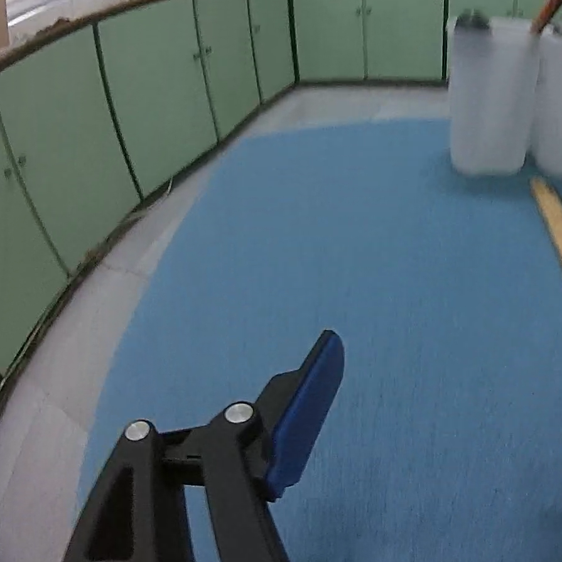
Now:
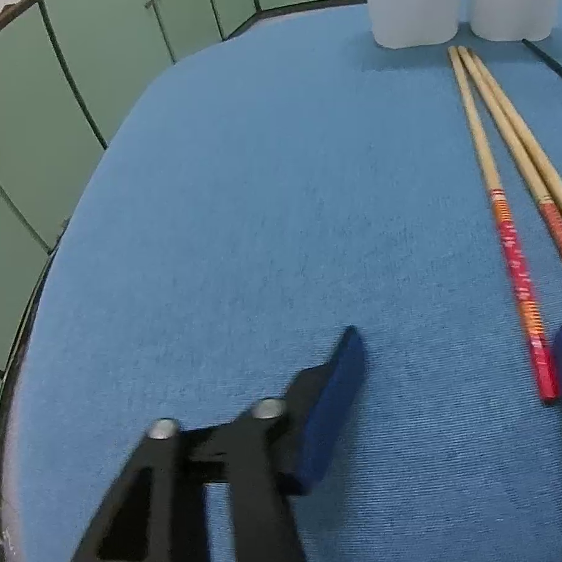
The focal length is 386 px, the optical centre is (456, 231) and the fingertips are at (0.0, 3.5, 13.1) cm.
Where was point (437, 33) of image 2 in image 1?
[510, 164]
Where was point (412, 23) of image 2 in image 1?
[490, 153]
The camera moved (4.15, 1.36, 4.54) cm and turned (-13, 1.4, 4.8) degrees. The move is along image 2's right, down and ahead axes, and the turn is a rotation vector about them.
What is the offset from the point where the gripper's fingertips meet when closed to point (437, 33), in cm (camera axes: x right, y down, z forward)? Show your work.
Match in image 1: (510, 164)
Lens distortion: large, but it mostly cancels out here
With the camera's turn undone = (510, 164) rotated by (13, -1.4, -4.8) degrees = (494, 65)
Disparity in x = 494 - 437 = 57 px
Pixels from centre = 494 - 456 = 38 px
Depth = (focal length × move right - pixels from centre × move ahead) / disparity = (386 × 4.15 - 38 × 4.54) / 57 = (1601.9 - 172.52) / 57 = 1429.38 / 57 = 25.1 cm
Right of the camera ≈ -1.3 cm
Down from the camera ≈ -14.2 cm
From the fingertips = (right, down, depth) - fingertips = (-1.3, -14.2, 25.1) - (0.0, 3.5, 13.1) = (-1.3, -17.7, 12.0) cm
Would closing now pinch that exact spot? no
